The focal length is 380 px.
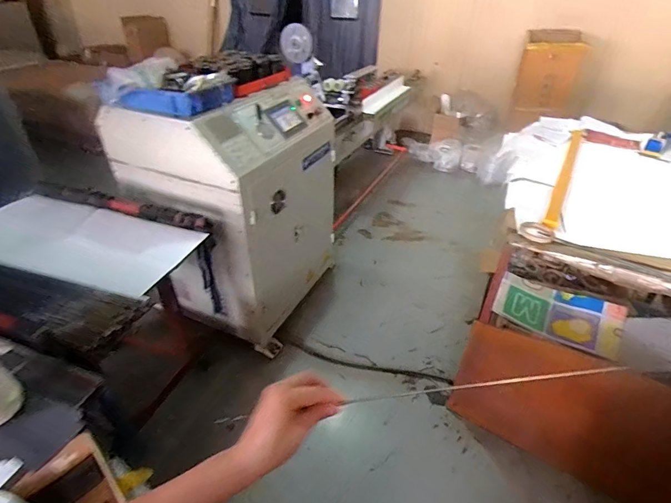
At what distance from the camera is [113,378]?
4.395 ft

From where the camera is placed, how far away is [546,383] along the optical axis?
1633mm

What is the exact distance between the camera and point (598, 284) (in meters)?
1.853

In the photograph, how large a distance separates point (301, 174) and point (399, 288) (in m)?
1.019

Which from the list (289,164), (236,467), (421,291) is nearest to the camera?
(236,467)

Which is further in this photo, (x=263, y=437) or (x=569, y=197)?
(x=569, y=197)

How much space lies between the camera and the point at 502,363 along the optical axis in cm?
157.5

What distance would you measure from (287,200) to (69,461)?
1.109m

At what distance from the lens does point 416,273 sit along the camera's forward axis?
2458mm

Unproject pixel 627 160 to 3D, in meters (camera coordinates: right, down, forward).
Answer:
(1.237, -0.384, 1.622)

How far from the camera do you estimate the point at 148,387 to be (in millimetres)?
1410

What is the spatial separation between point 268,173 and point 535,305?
1257mm

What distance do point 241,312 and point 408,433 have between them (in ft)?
2.898

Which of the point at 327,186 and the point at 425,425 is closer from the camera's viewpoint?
the point at 425,425

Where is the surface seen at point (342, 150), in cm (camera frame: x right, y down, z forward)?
(5.4, -72.3, 275.0)

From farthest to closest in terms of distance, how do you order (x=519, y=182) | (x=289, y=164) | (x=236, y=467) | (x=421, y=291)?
(x=421, y=291) → (x=289, y=164) → (x=519, y=182) → (x=236, y=467)

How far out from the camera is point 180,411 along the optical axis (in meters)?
1.607

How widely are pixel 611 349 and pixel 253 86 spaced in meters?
1.741

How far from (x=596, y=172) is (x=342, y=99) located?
1.676 metres

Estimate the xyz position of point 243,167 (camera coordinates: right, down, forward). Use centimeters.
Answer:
(-31.3, -28.5, 130.0)

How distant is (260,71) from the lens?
166.5cm

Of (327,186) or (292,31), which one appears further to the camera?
(292,31)

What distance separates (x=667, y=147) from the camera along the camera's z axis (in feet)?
5.353
